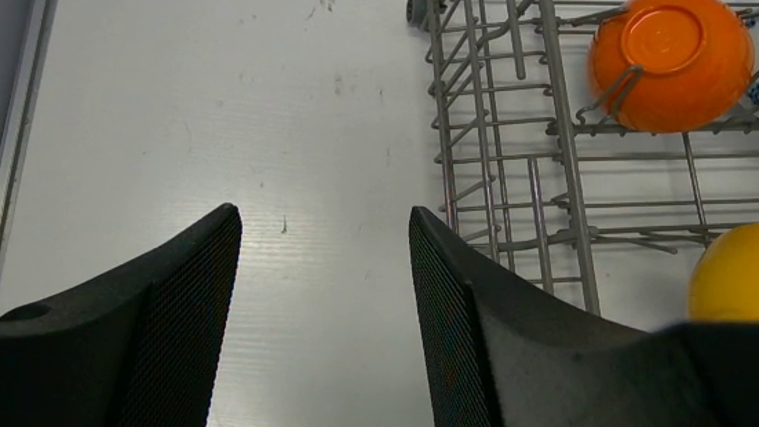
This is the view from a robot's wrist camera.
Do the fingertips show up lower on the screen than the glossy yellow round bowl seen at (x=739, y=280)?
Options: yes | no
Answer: no
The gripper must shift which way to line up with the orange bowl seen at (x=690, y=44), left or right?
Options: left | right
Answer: right
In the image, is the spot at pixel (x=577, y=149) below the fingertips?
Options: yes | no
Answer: no
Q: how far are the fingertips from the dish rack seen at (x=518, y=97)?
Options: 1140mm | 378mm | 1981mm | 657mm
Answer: 378mm
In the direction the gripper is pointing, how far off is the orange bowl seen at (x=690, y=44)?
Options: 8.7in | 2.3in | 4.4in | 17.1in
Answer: 8.7in
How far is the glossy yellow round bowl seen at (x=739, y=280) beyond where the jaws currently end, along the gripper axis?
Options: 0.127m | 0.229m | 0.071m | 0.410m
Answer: 0.071m
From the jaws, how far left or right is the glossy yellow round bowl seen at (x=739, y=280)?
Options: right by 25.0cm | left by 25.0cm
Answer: right by 25.0cm
